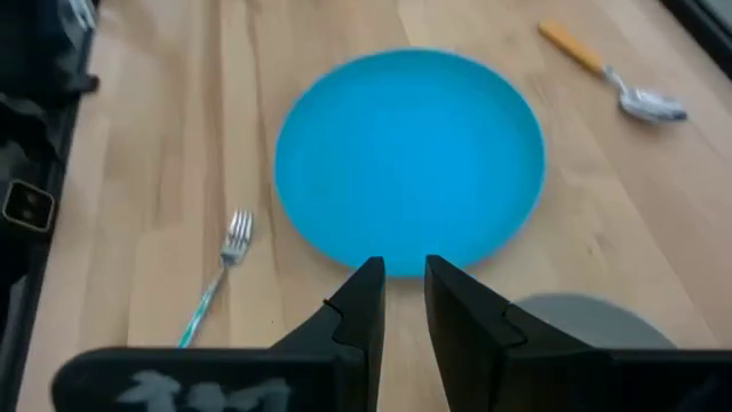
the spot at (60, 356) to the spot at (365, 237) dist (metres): 0.28
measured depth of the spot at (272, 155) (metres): 0.39
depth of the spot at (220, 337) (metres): 0.30
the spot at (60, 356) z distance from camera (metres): 0.31
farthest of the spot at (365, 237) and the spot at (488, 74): spot at (488, 74)
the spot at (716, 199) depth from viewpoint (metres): 0.32
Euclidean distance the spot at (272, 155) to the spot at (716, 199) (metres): 0.41
